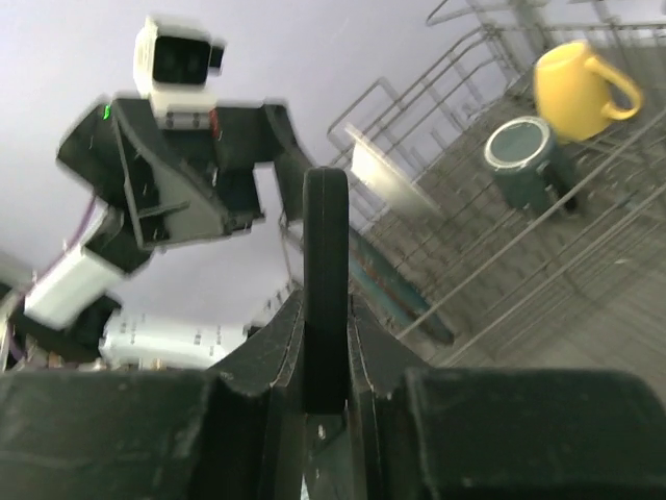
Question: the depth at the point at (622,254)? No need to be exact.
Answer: about 449 mm

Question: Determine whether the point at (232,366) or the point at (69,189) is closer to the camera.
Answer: the point at (232,366)

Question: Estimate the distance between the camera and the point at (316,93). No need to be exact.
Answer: about 743 mm

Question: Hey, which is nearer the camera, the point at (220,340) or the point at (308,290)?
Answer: the point at (308,290)

